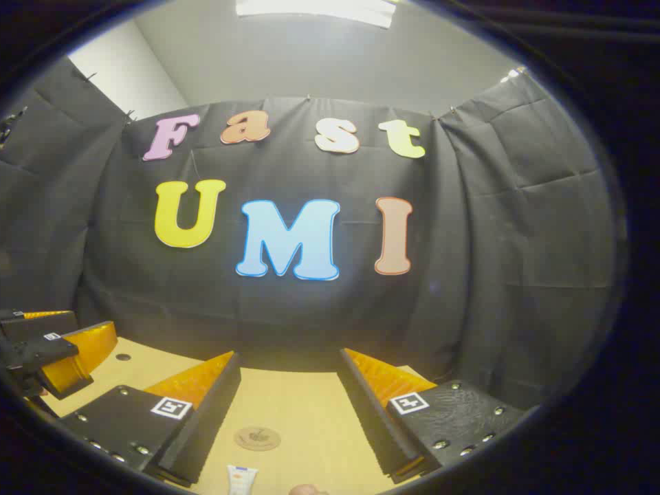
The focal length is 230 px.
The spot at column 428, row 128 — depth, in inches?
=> Around 39.4in
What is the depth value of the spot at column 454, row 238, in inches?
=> Around 32.1in
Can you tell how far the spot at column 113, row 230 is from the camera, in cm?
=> Around 60.5cm
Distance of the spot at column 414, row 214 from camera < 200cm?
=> Yep
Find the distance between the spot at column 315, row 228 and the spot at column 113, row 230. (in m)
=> Around 0.882m
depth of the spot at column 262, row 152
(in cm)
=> Around 81.4cm
